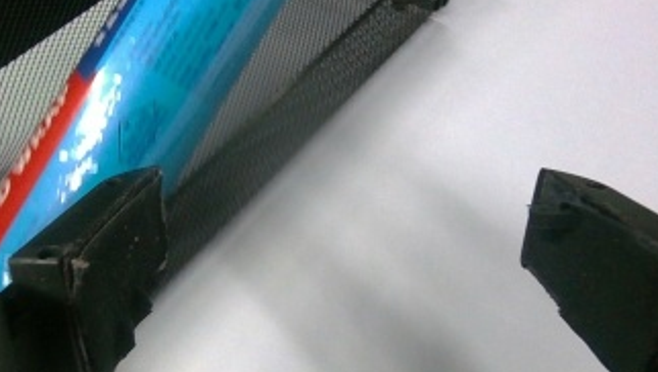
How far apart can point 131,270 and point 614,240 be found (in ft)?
0.262

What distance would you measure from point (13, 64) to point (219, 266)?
0.835 ft

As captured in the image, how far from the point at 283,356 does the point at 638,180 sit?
0.594 feet

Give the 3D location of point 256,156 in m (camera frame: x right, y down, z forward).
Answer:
(-0.035, -0.014, 0.212)

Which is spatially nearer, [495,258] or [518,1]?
[495,258]

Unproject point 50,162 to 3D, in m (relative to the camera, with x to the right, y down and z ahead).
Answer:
(-0.102, -0.009, 0.155)

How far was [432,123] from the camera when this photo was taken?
245 millimetres

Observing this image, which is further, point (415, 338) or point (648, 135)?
point (648, 135)

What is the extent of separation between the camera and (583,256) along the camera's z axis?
0.083 metres

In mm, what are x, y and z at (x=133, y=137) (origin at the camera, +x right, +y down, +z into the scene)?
(-75, -18, 164)

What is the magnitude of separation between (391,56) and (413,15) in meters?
0.027

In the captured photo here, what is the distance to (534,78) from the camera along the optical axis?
0.825 feet

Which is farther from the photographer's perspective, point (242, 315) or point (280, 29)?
point (280, 29)

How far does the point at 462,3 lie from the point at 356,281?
0.197 meters

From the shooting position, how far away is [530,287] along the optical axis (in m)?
0.196

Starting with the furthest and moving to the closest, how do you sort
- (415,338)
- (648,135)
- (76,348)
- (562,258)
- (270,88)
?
(270,88) → (648,135) → (415,338) → (562,258) → (76,348)

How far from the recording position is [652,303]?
0.070 meters

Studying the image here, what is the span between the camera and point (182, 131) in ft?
0.592

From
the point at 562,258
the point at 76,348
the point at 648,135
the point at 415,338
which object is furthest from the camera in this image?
the point at 648,135

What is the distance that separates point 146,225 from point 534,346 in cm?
16.7

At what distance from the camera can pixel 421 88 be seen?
259 millimetres

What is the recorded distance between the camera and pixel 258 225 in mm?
227

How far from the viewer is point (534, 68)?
25.5cm
